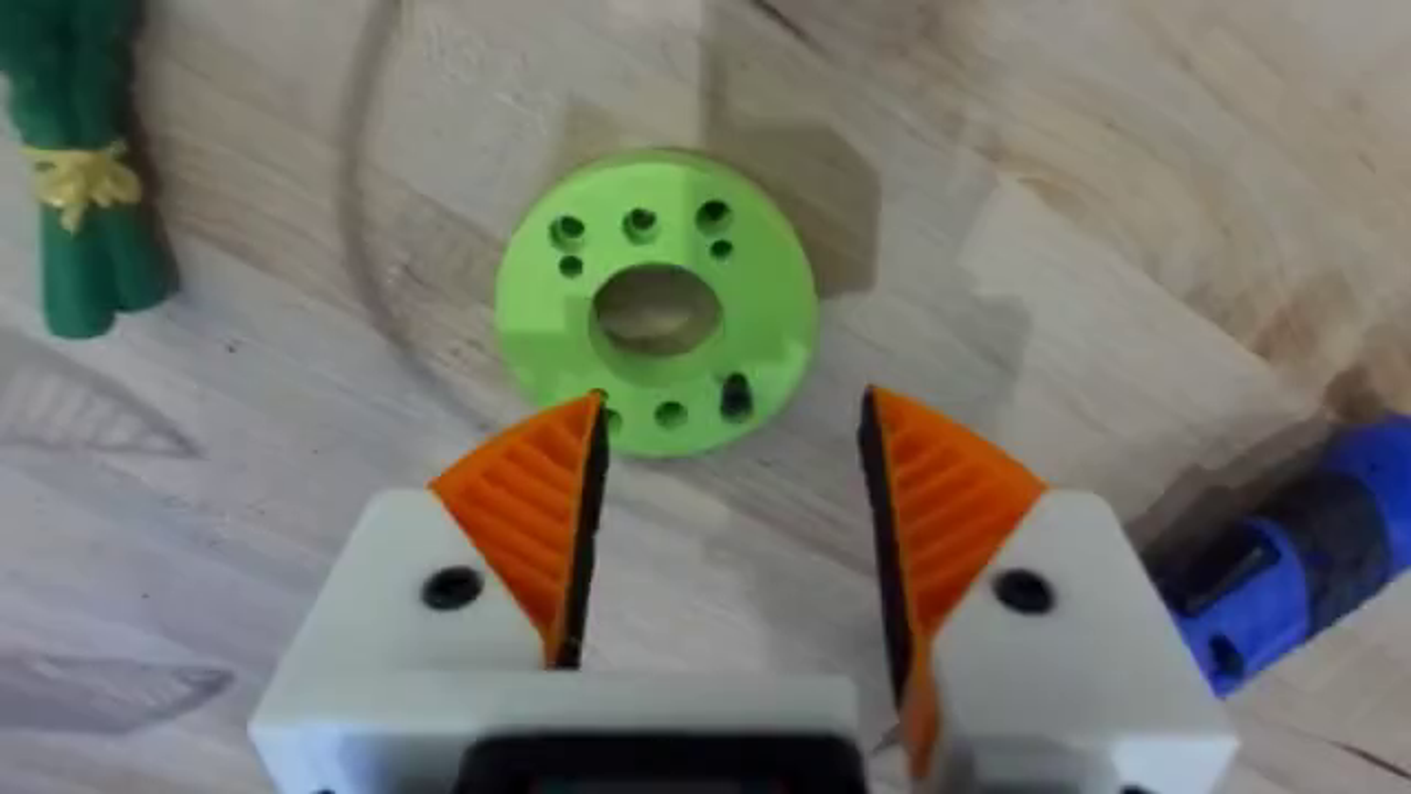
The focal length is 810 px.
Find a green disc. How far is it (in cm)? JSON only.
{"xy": [653, 232], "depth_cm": 21.2}
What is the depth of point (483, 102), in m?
0.213
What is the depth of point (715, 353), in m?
0.229
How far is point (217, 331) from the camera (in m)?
0.241
